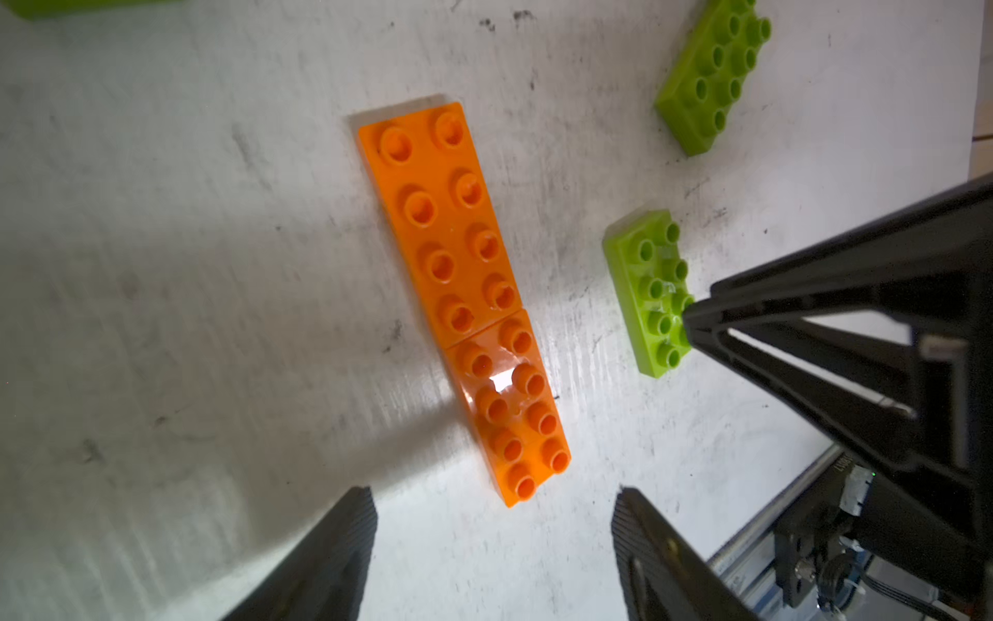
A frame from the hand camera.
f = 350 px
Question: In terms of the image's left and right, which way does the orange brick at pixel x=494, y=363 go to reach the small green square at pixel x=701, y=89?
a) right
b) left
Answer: a) right

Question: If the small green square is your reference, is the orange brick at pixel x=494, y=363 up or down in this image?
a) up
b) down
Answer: b) down

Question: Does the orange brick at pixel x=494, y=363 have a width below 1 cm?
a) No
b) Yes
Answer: a) No

